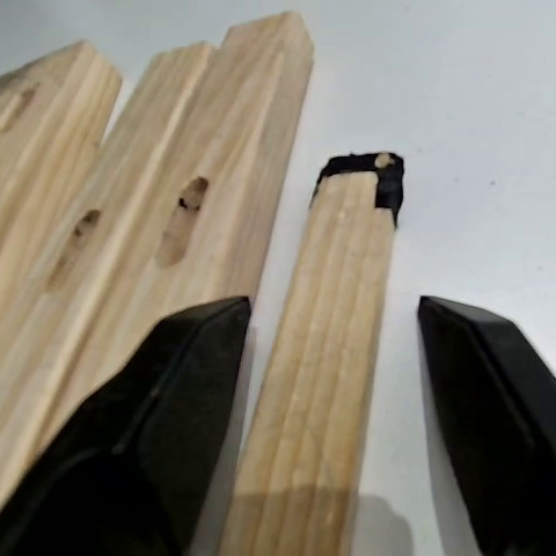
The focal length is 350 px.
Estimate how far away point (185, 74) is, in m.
0.151
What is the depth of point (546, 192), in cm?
10.6
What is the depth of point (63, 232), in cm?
12.8
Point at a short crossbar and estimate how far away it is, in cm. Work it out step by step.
Location: (324, 348)
Edge pixels: (273, 349), (375, 364)
Apparent size = sqrt((375 - 273)^2 + (364 - 349)^2) = 103 px
True size ≈ 2.7 cm
Depth = focal length * true size / apparent size = 350 * 2.7 / 103 = 9.2 cm
